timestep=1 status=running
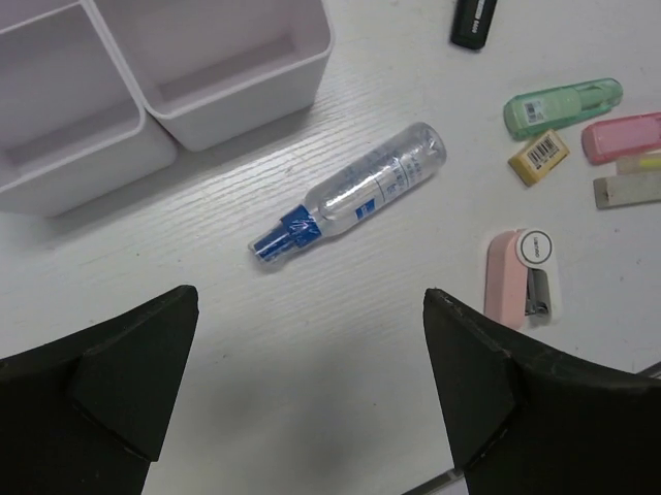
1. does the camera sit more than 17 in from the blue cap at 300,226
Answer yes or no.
No.
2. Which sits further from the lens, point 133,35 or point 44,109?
Point 44,109.
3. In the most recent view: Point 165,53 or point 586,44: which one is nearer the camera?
Point 165,53.
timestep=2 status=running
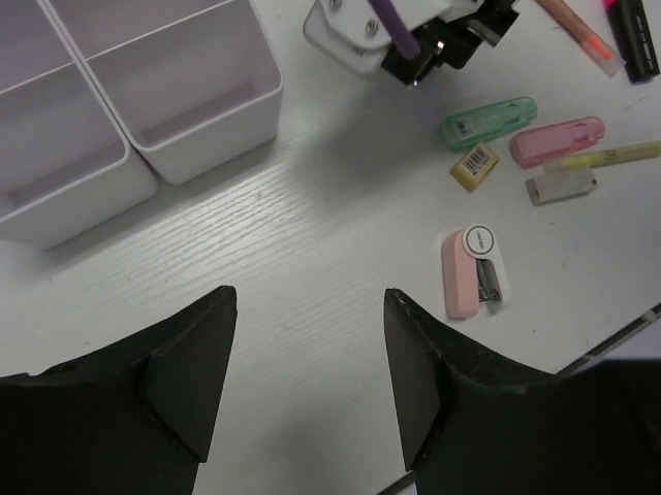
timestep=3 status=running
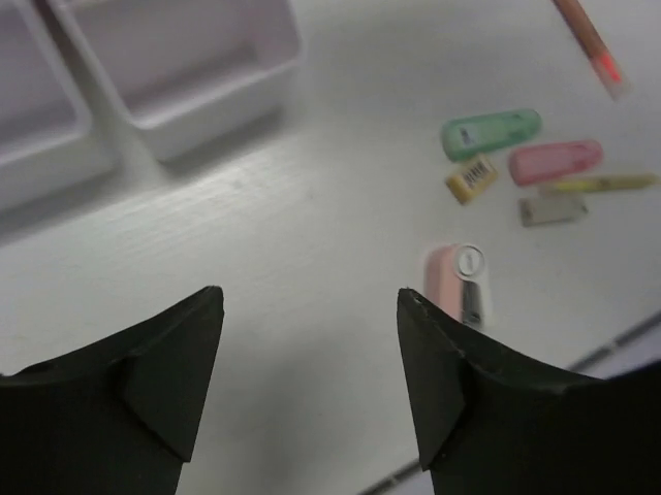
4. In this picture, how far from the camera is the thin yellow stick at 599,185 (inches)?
12.9 in.
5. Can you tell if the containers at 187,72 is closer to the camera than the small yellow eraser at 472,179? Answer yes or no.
Yes.
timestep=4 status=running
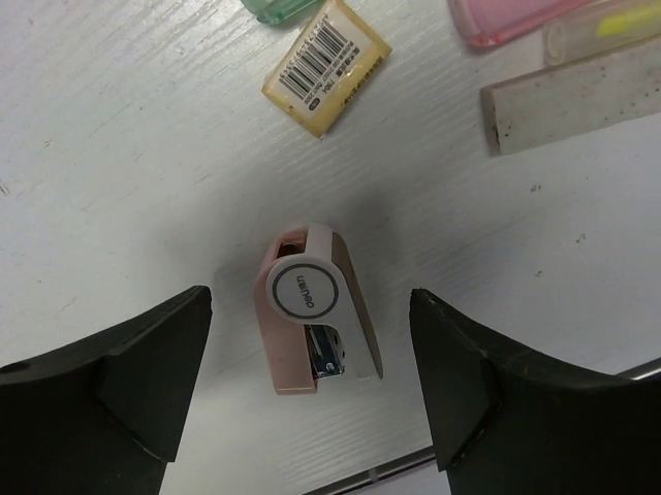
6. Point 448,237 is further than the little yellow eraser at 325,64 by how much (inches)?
1.4 in.
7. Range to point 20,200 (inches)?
5.7 in.
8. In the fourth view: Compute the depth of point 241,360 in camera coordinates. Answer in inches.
7.0 in.
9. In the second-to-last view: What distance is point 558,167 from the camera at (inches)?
12.3 in.
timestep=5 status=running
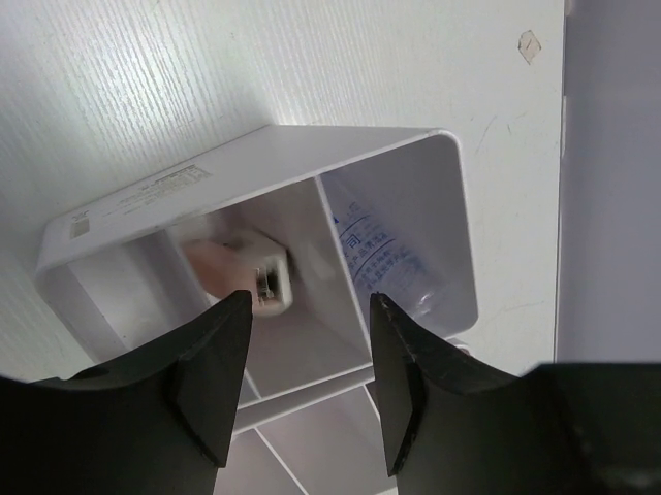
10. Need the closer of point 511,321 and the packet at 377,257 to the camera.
The packet at 377,257.
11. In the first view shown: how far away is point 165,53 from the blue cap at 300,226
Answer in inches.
4.6 in.
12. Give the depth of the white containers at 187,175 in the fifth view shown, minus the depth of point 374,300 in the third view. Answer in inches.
-3.7 in.
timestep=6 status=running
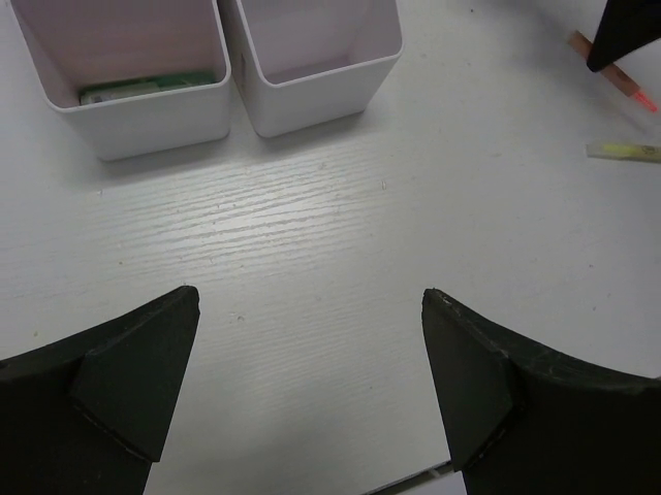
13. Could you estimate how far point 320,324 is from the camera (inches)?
11.0 in.
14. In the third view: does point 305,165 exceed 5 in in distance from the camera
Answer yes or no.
Yes.
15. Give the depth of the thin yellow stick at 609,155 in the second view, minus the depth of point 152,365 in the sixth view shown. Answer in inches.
8.7 in.
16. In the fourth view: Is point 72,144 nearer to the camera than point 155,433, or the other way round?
Point 155,433.
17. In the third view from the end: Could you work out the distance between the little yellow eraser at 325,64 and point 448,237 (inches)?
2.9 in.
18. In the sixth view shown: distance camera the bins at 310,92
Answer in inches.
9.8 in.
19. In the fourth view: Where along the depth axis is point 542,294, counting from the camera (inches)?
6.2 in.
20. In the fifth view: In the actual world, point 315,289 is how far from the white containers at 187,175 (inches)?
3.2 in.
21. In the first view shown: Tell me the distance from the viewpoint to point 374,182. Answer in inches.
9.3 in.
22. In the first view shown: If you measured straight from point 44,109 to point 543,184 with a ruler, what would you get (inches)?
12.3 in.
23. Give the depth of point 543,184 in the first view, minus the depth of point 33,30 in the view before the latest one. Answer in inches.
4.2 in.
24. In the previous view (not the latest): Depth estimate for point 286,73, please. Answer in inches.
9.5 in.
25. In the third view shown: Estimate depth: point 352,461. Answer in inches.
10.9 in.
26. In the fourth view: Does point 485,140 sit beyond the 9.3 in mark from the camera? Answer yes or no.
No.
